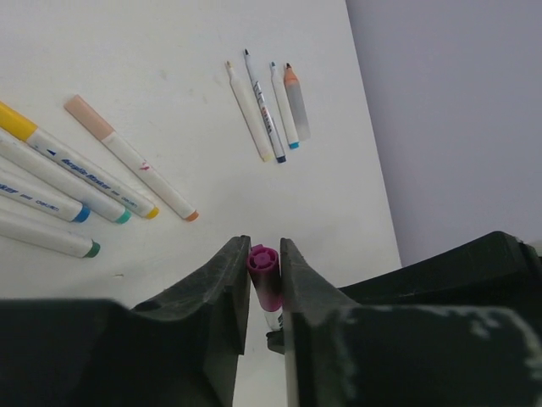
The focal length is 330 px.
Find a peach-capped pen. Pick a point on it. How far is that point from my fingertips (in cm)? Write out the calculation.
Where the fingertips would meet: at (264, 242), depth ~ 15.0 cm
Peach-capped pen: at (85, 114), depth ~ 21.7 cm
Ahead = object depth - fingertip depth = 21.7 - 15.0 = 6.7 cm
Right of the fingertips ~ -12.0 cm
Down from the fingertips ~ -7.7 cm
Total distance = sqrt(ahead**2 + right**2 + down**2) = sqrt(6.7**2 + (-12.0)**2 + (-7.7)**2) = 15.8 cm
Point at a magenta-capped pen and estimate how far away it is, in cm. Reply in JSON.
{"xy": [262, 262], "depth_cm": 13.1}
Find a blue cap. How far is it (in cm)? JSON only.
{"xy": [81, 216], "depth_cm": 20.5}
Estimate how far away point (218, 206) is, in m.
0.311
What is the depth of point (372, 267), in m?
0.585
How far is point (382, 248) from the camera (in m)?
0.639
